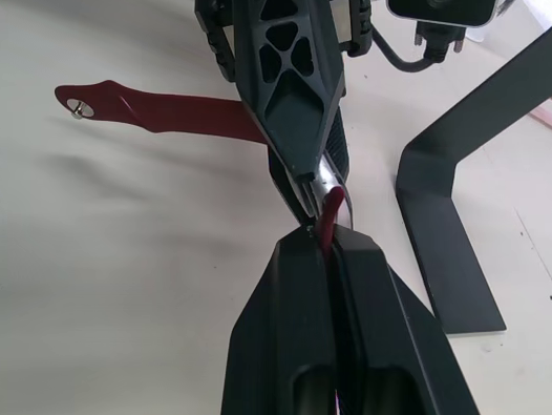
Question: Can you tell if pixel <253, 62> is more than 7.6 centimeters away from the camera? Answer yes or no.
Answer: Yes.

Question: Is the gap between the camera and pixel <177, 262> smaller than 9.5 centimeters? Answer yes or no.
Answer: No.

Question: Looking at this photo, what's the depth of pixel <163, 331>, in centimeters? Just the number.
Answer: 15.8

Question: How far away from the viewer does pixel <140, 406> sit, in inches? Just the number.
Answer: 5.6

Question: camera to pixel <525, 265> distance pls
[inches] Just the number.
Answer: 11.9

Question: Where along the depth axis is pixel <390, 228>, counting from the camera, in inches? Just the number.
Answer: 10.1

